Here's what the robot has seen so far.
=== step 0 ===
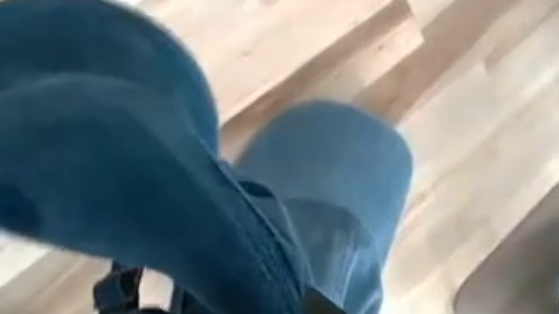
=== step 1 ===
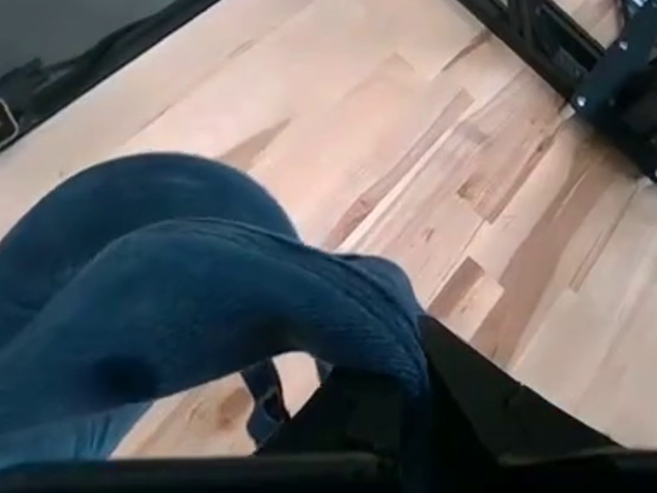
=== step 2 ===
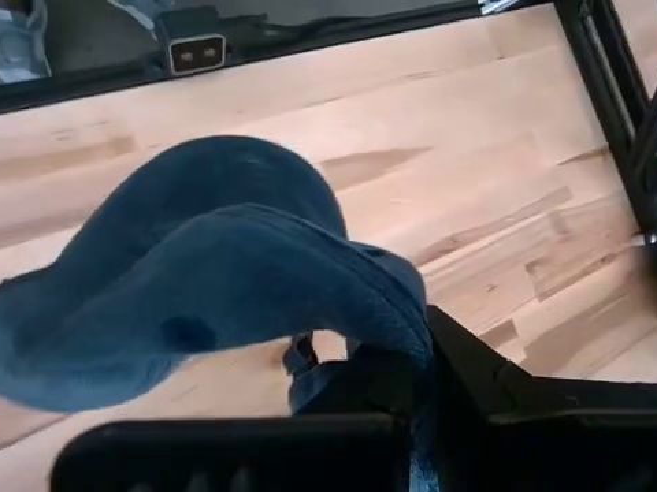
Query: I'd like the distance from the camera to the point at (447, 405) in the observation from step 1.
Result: 2.9 inches
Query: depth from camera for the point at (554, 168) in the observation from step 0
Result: 22.2 inches
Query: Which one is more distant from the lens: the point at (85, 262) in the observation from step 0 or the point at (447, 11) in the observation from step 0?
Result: The point at (447, 11) in the observation from step 0
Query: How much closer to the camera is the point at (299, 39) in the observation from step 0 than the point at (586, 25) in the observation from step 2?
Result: 3.3 inches
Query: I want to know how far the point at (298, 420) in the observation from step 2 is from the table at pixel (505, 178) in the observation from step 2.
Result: 18.8 inches
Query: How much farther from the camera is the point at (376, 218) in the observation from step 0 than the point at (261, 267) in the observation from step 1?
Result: 12.7 inches
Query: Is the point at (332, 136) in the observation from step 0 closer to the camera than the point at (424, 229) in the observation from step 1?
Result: Yes
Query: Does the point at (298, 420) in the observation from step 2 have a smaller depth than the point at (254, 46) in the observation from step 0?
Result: Yes
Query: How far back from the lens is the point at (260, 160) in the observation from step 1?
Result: 18.4 inches
